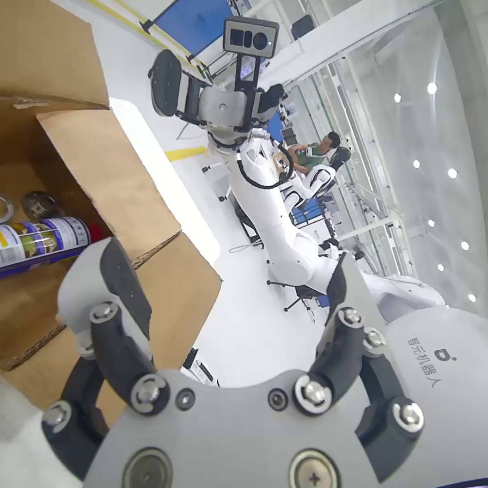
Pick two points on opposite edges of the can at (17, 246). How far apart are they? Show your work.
Physical size ≈ 5.8 cm
Opposite edges: (12, 225), (24, 271)
Apparent size = √((24 - 12)² + (271 - 225)²) = 48 px
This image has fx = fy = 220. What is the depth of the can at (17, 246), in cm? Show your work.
Distance = focal length × physical size / apparent size = 220 × 5.8 / 48 = 26.6 cm
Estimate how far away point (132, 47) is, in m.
2.115
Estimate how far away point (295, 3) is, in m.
5.225
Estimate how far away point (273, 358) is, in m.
2.333
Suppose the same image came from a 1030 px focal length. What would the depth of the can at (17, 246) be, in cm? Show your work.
Distance = focal length × physical size / apparent size = 1030 × 5.8 / 48 = 124.5 cm
